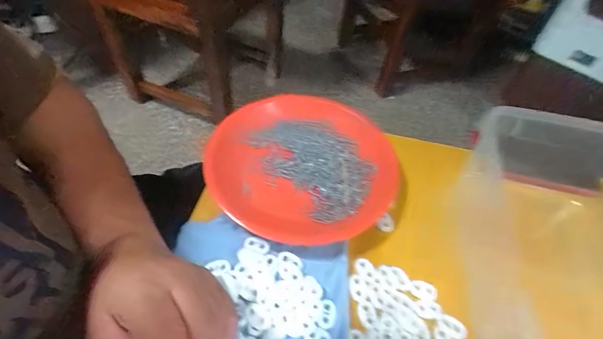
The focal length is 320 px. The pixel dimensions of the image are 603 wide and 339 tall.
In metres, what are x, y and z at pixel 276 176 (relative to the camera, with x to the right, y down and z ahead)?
(-0.026, 0.008, 0.338)

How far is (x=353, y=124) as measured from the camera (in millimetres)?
384

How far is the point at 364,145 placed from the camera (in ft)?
1.217

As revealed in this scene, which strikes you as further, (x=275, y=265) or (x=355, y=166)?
(x=355, y=166)

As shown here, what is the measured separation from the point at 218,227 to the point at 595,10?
3.405 ft

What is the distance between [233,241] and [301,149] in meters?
0.128

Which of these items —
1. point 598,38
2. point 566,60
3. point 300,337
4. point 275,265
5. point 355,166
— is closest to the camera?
point 300,337

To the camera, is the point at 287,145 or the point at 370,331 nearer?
the point at 370,331

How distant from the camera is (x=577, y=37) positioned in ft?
2.815

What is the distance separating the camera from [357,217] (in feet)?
0.990

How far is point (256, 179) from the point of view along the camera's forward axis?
13.13 inches

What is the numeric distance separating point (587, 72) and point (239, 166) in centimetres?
105.3

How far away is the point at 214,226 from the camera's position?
296mm

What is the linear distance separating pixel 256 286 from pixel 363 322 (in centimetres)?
9.2

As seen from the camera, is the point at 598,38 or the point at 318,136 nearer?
the point at 318,136

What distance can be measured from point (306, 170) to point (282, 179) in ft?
0.086

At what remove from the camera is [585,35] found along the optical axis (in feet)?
2.765

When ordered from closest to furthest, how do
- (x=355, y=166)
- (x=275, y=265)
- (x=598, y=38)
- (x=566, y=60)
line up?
(x=275, y=265), (x=355, y=166), (x=598, y=38), (x=566, y=60)

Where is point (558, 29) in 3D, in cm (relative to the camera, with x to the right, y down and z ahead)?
(70.6, -38.5, 88.2)

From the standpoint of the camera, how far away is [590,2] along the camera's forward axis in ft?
2.573

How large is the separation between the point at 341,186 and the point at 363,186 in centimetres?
2.2

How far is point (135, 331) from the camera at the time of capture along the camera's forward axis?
0.168 meters

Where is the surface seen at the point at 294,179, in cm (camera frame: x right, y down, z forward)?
(-0.8, 1.1, 33.6)
